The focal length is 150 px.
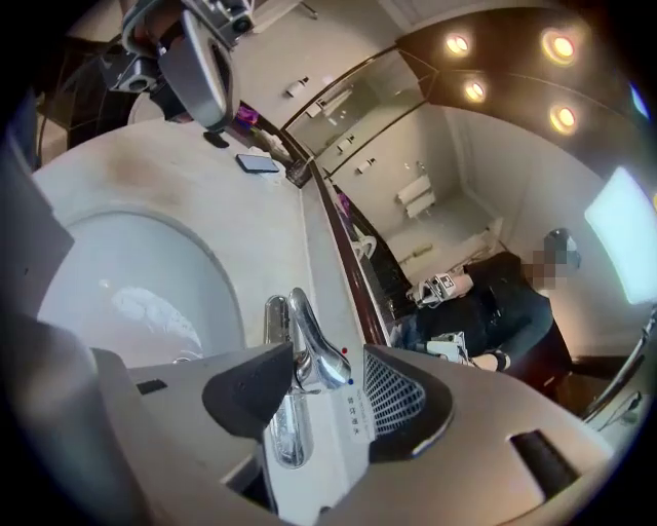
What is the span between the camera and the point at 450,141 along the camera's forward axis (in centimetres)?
102.2

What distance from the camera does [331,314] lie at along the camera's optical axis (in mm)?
300

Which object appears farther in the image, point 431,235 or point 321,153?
point 431,235

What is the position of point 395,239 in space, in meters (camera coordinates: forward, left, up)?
(1.832, -0.817, 0.321)

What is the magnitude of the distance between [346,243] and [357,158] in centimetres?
115.9

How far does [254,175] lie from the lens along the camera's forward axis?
44.9 centimetres

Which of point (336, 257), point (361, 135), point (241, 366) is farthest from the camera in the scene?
point (361, 135)

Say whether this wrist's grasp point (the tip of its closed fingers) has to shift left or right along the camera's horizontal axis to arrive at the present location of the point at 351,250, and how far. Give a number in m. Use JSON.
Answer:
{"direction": "right", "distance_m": 0.054}

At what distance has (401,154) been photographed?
3.696 feet

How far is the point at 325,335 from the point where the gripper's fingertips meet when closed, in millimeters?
199

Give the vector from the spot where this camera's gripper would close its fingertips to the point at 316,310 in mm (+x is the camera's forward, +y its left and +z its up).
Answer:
(221, 22, -45)

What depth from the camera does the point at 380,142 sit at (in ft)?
3.407

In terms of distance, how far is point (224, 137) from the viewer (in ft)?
1.359

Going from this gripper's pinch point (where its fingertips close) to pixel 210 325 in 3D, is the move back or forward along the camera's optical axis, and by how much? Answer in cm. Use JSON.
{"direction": "forward", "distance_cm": 5.7}

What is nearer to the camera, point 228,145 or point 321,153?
point 228,145

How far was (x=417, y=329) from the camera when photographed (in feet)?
2.380

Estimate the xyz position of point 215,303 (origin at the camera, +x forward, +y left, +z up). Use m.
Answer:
(0.183, 0.159, -0.052)

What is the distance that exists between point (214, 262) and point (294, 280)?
168 mm

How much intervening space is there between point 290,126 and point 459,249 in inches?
74.79

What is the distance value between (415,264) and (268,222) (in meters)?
1.647

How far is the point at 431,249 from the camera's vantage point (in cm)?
152.3

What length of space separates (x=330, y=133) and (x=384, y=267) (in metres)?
1.514

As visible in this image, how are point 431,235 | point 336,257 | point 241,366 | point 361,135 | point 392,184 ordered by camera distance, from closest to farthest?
1. point 241,366
2. point 336,257
3. point 361,135
4. point 392,184
5. point 431,235

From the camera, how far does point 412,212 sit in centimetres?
152.7

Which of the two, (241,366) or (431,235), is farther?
(431,235)

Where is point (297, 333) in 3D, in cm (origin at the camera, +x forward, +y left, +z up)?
(25.8, 5.8, -12.0)

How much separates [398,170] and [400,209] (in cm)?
43.8
